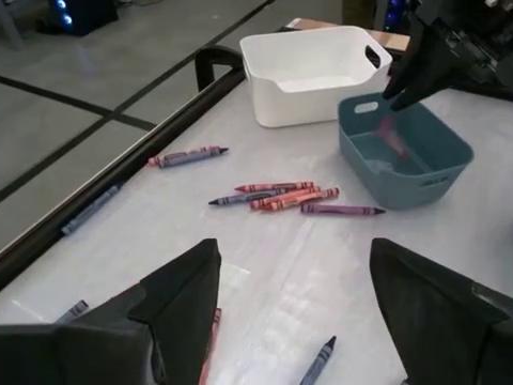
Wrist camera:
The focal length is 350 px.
What's the distance from the claw tips to the pink crayon located at <389, 135>?
Answer:
approx. 41.2 cm
Which way, and how far, should the hand shift sideways to be centered on the small blue-grey bin located at <434, 162>?
Answer:
right by 19.4 cm
How far forward of the tool tip is the small blue-grey bin located at <434, 162>, along the tool axis?
Answer:
approx. 30.7 cm
